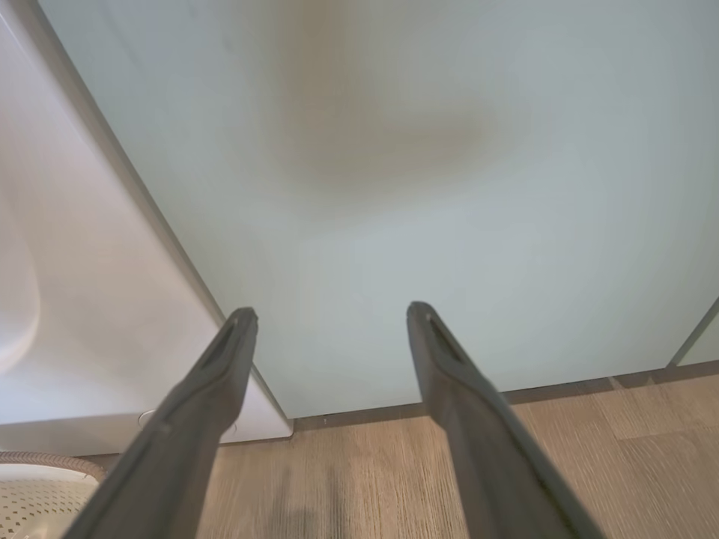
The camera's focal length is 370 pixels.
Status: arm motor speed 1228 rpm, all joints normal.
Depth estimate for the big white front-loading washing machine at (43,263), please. 9.1 inches
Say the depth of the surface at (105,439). 16.9 inches
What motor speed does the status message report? 1228 rpm
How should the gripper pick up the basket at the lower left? Grip its rim gently and lift slowly.
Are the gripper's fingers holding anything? No, there is nothing between the gripper's fingers.
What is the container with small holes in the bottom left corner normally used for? A basket like that is normally used for holding laundry or other household items.
